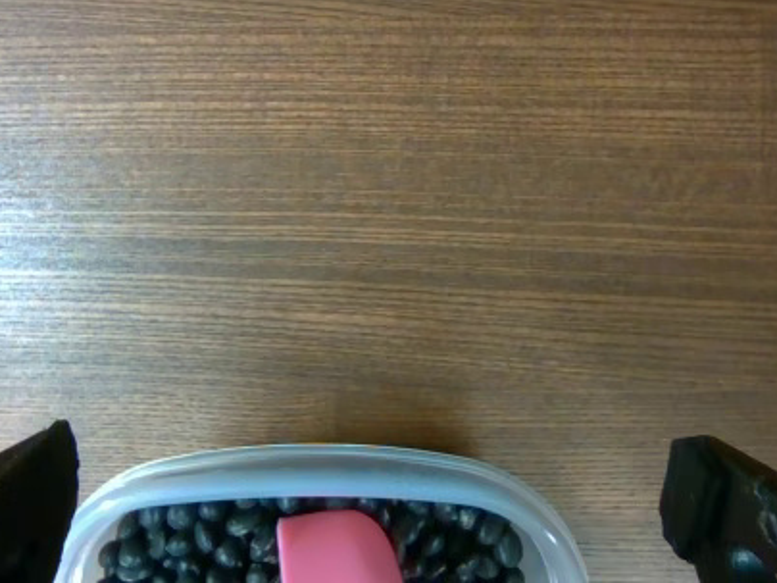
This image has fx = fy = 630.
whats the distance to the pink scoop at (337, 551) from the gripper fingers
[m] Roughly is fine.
0.11 metres
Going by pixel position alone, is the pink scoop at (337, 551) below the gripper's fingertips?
yes
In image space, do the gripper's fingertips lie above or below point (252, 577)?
above
